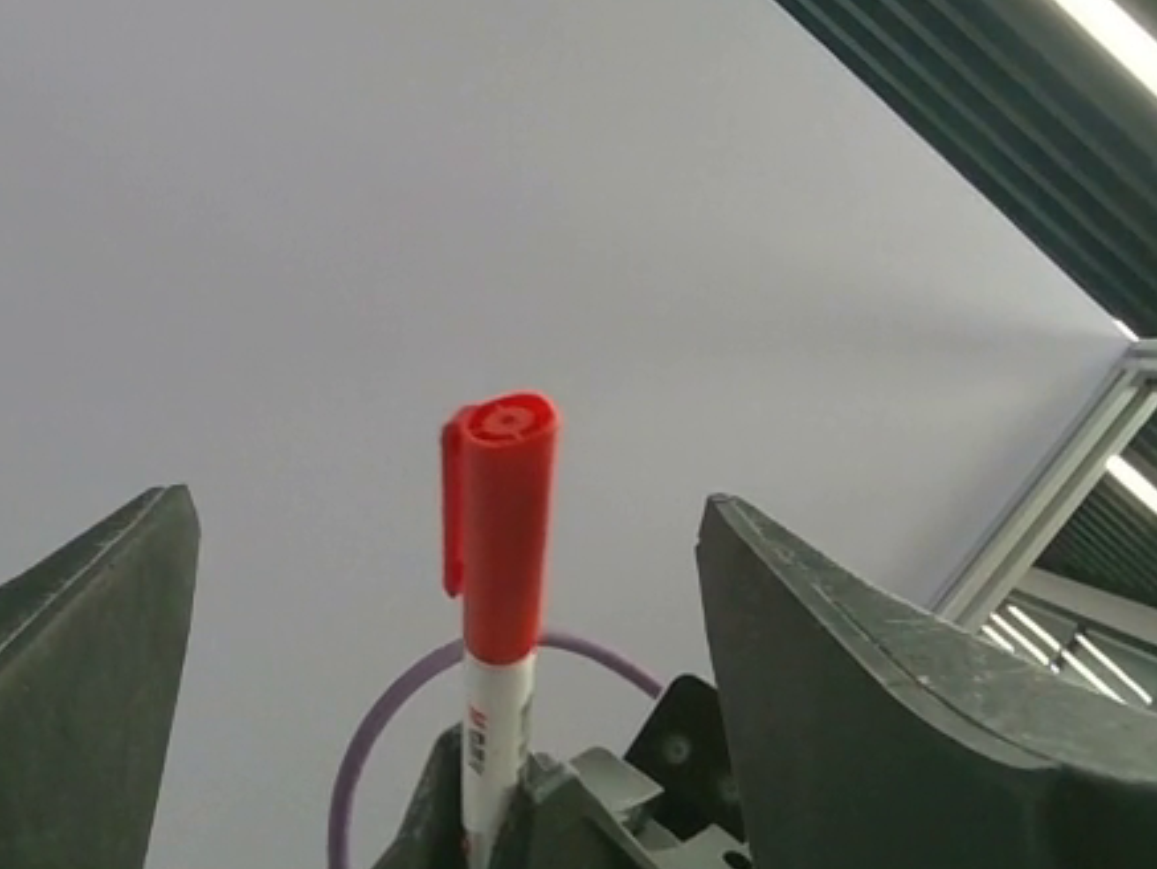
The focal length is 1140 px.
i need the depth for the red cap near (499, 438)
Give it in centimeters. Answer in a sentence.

The red cap near (499, 438) has a depth from the camera of 14.0 centimeters.

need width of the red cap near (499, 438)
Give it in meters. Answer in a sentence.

Measured across, the red cap near (499, 438) comes to 0.014 meters.

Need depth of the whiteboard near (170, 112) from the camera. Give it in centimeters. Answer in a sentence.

The z-distance from the camera to the whiteboard near (170, 112) is 80.6 centimeters.

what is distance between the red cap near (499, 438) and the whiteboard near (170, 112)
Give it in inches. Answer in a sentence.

Measured in 3D, the distance from the red cap near (499, 438) to the whiteboard near (170, 112) is 28.6 inches.

